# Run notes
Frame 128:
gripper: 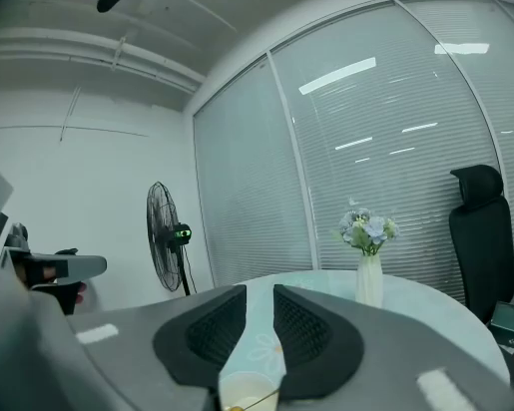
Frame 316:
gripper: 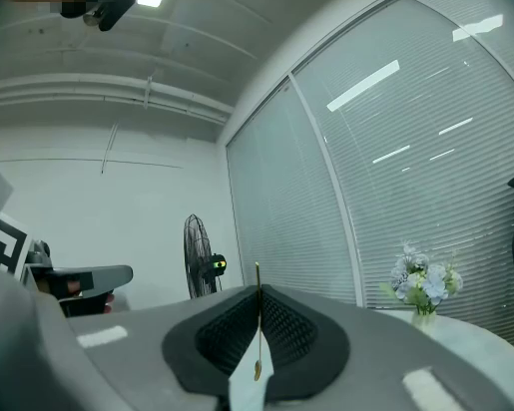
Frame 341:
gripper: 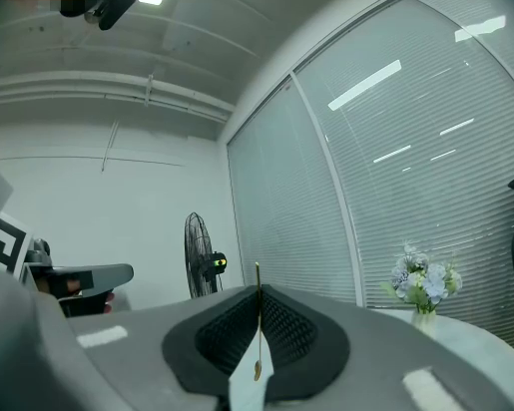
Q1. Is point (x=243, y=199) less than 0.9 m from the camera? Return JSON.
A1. {"estimate": false}

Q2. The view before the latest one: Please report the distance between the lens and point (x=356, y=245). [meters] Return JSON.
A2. {"estimate_m": 0.65}

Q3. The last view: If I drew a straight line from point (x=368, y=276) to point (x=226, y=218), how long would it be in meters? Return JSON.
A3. {"estimate_m": 1.46}

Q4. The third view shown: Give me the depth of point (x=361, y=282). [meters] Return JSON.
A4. {"estimate_m": 0.61}

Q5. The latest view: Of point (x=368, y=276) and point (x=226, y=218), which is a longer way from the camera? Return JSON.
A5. {"estimate": "point (x=226, y=218)"}

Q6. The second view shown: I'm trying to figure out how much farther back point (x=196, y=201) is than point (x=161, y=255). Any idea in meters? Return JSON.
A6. {"estimate_m": 0.38}

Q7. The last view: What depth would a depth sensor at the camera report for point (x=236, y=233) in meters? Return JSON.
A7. {"estimate_m": 1.56}

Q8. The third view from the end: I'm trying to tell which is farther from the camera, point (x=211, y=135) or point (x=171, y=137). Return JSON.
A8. {"estimate": "point (x=171, y=137)"}

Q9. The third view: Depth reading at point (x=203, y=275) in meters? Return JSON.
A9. {"estimate_m": 1.03}

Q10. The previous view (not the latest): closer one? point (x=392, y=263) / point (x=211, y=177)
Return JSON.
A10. {"estimate": "point (x=392, y=263)"}

